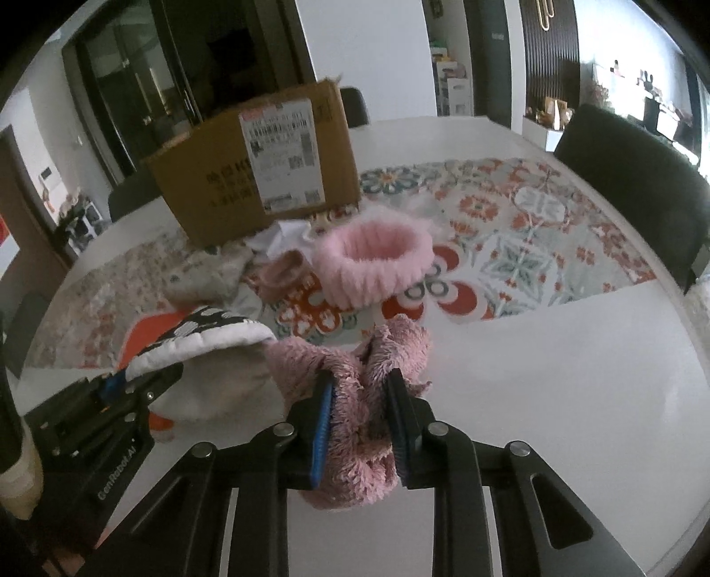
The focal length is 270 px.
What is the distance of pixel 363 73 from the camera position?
0.999m

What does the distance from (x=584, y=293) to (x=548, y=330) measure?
0.213 ft

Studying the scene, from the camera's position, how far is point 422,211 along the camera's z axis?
0.288 m

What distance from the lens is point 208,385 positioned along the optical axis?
153 mm

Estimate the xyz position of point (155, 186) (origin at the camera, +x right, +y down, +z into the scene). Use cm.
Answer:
(-65.1, -37.8, 62.9)

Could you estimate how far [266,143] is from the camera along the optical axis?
0.238 metres

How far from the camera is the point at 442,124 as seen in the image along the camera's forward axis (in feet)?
1.621

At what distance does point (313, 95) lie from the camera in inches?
8.17

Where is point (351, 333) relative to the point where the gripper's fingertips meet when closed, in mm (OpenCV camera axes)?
(-7, -15, 76)

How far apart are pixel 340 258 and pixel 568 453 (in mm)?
203

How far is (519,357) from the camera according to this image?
16.7 cm

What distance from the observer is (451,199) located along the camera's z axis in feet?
0.970

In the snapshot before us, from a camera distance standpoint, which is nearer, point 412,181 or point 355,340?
point 355,340

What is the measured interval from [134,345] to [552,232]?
49.1cm

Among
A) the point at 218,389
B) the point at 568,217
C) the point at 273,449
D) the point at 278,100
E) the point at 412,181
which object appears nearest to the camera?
the point at 273,449

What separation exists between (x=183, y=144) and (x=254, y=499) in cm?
31.9

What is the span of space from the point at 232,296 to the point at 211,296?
24 millimetres

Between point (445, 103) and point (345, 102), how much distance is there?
3070 mm

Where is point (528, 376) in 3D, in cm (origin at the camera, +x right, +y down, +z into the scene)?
(11.6, 4.8, 15.7)

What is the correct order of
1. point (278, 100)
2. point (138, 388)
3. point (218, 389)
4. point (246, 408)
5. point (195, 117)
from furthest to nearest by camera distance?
point (195, 117)
point (278, 100)
point (246, 408)
point (218, 389)
point (138, 388)

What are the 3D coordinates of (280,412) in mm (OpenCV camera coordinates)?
(-55, 74, 175)

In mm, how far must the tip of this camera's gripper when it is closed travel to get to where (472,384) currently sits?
82

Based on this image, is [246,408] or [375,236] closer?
[246,408]

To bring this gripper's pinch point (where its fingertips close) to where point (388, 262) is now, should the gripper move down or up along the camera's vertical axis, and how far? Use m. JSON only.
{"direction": "up", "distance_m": 0.064}

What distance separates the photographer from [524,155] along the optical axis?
363mm

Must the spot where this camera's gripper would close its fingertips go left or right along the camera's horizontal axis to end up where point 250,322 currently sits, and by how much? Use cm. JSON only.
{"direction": "left", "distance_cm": 6.2}

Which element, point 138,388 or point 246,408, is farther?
point 246,408
